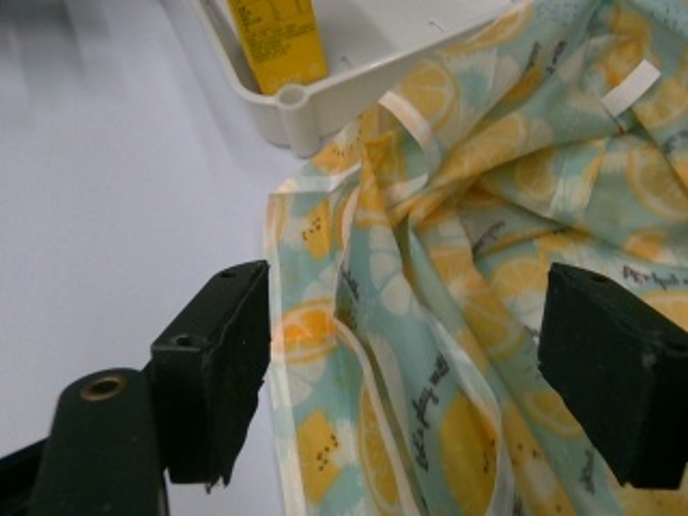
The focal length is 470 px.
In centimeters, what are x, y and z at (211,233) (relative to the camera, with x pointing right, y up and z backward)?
(-6.7, 1.3, -24.1)

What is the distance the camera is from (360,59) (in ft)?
0.965

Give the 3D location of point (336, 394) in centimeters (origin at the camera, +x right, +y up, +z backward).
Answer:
(-0.3, -5.4, -18.6)

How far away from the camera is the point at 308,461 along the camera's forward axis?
0.562 feet

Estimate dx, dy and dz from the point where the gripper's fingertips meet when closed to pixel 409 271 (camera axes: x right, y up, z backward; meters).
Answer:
(0.010, 0.002, -0.048)

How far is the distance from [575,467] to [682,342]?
0.352 ft

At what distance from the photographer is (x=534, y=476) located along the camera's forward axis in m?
0.127

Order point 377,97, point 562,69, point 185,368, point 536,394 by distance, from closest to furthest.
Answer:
point 185,368, point 536,394, point 562,69, point 377,97

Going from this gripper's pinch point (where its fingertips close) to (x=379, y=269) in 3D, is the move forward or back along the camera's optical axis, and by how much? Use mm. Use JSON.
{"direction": "forward", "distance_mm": 38}

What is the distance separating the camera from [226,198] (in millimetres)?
252

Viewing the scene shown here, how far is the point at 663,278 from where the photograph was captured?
0.193m

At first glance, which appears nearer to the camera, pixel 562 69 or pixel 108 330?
pixel 562 69

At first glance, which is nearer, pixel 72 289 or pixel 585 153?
pixel 585 153

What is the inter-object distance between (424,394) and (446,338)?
2.3cm

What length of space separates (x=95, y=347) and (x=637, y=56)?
0.280 meters

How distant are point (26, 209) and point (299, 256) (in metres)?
0.169

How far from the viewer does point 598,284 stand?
0.279 ft

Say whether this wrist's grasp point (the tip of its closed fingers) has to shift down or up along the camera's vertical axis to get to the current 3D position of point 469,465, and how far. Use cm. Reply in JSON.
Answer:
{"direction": "down", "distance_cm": 4.7}

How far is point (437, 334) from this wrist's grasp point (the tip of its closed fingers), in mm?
38

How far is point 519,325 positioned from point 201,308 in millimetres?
110

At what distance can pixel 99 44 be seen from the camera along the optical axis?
1.132 ft

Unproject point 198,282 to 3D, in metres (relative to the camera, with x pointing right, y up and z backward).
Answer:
(-0.069, -0.012, -0.227)

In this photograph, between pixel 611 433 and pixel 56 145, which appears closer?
pixel 611 433

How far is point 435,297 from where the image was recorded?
0.154 meters

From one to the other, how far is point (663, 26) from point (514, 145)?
0.086 m

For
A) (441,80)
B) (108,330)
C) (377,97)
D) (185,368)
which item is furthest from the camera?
(377,97)

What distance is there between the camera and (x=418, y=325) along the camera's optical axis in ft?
0.450
